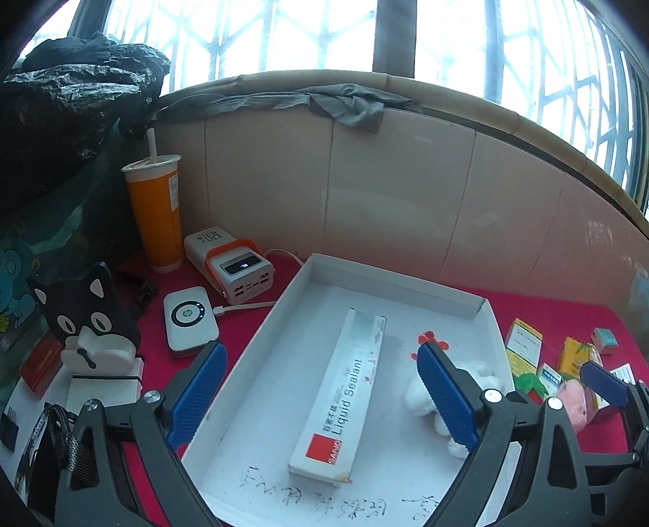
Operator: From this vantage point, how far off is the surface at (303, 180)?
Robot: Around 33.6cm.
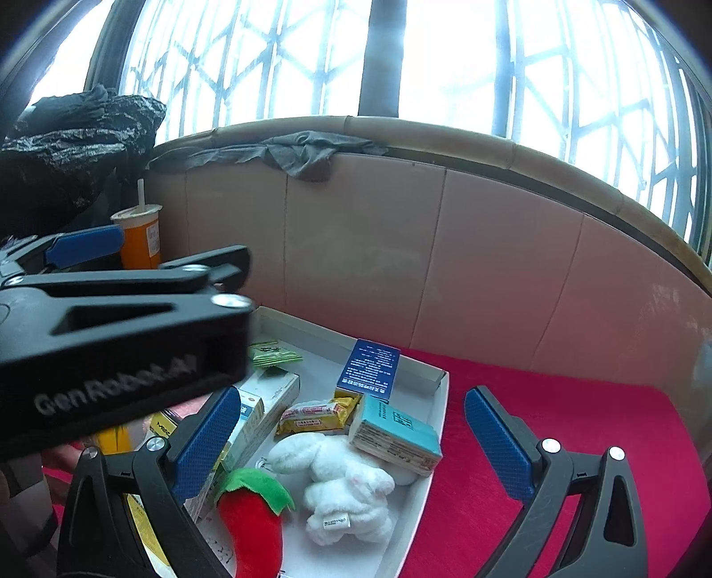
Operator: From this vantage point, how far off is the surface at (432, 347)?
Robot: Around 38.5cm.
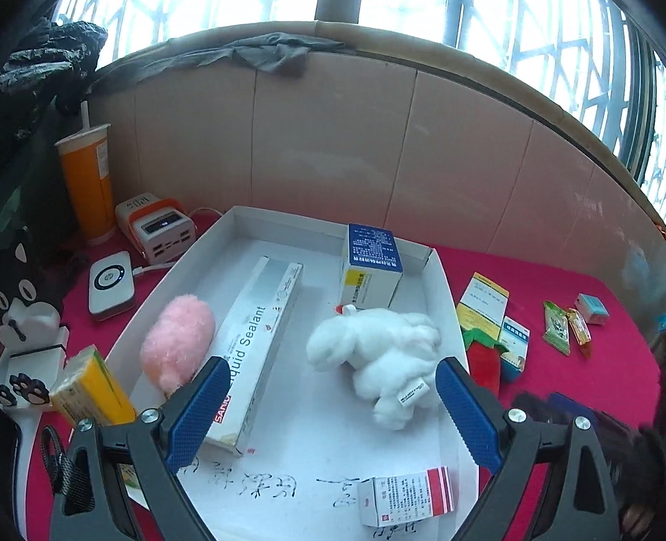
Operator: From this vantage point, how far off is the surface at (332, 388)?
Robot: Around 18.8cm.
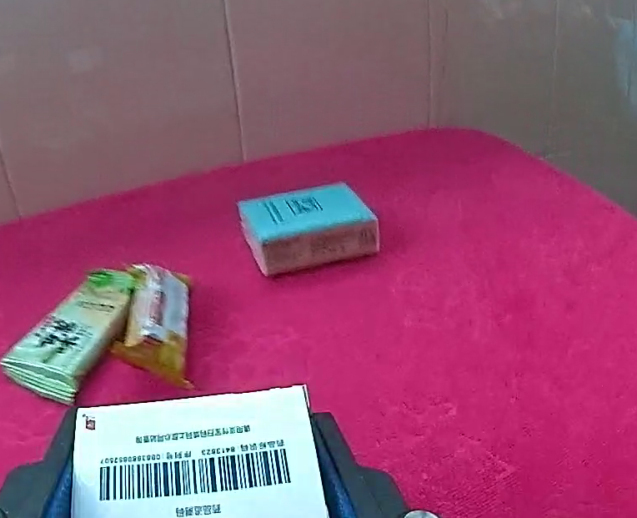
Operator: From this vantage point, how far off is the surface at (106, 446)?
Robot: Around 8.9cm.
